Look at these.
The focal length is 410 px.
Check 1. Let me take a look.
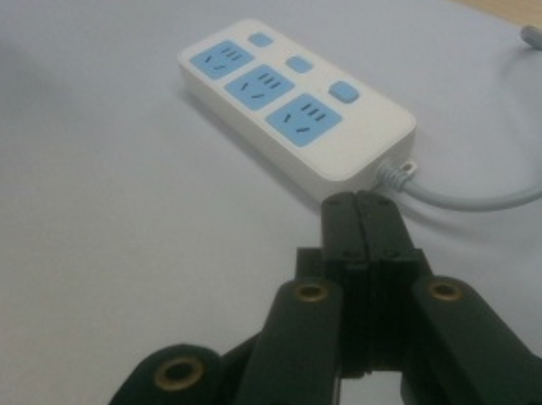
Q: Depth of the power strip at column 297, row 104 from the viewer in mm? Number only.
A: 247
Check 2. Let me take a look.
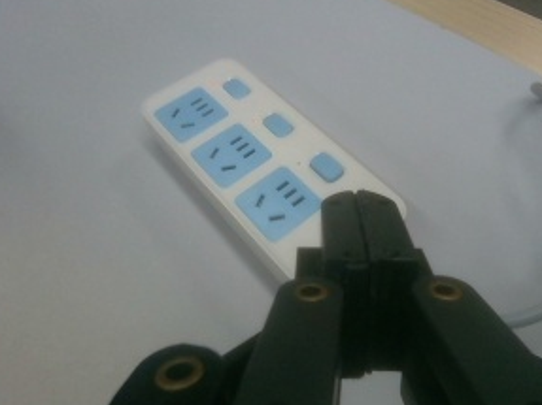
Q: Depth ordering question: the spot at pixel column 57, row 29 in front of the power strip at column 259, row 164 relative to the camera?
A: no
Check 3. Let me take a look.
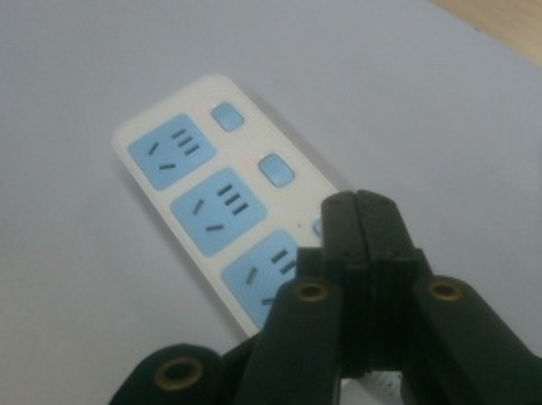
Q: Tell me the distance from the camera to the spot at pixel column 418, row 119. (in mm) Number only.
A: 236
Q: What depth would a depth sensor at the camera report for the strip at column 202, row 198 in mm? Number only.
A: 196
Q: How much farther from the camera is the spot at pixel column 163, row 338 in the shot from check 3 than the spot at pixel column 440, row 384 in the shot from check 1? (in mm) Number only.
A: 140
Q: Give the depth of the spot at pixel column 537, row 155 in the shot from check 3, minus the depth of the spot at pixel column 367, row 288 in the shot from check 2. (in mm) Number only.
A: 138
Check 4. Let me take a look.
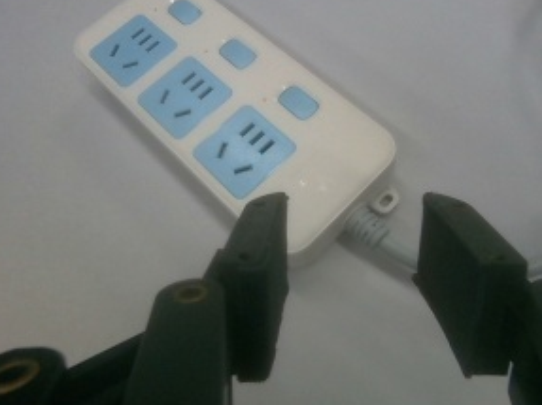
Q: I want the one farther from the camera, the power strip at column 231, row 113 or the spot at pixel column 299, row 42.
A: spot at pixel column 299, row 42
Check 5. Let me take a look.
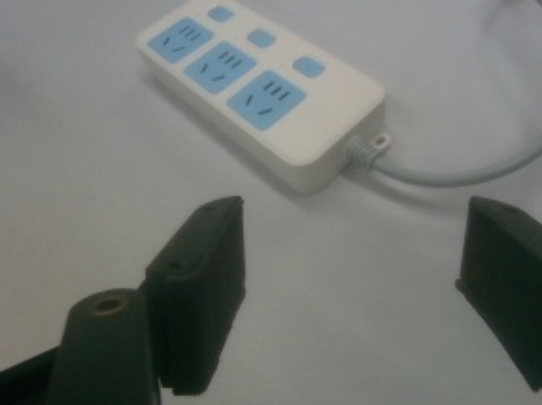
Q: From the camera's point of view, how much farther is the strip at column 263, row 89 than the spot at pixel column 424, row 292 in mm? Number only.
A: 44
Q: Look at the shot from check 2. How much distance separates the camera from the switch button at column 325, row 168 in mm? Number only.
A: 218
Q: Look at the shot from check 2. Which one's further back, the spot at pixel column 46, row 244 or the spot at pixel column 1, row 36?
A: spot at pixel column 1, row 36
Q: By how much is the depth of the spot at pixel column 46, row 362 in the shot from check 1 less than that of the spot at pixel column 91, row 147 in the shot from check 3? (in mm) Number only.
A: 43
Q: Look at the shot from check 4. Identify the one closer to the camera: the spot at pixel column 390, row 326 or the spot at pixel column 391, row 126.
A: spot at pixel column 390, row 326
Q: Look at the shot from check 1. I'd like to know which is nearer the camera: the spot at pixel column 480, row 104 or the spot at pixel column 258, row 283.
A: spot at pixel column 258, row 283
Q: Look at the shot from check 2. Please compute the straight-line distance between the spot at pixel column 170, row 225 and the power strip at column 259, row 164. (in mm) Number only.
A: 65
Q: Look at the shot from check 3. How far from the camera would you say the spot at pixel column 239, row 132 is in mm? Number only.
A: 210
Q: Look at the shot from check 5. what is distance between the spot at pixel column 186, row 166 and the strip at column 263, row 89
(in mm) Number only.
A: 66
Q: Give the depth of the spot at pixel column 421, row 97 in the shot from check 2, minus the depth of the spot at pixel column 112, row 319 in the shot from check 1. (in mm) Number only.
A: 64
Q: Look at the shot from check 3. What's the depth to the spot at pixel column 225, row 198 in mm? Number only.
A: 194
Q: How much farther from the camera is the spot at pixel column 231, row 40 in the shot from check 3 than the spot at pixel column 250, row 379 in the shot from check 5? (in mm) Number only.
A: 90
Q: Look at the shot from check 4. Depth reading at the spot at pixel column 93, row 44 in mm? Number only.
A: 217
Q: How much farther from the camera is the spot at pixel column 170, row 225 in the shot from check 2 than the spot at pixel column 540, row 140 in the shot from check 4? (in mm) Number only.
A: 58
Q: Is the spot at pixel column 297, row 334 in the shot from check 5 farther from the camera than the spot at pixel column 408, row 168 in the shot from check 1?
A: no
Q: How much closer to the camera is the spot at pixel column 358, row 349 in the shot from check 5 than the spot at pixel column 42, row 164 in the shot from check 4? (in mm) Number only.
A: 49
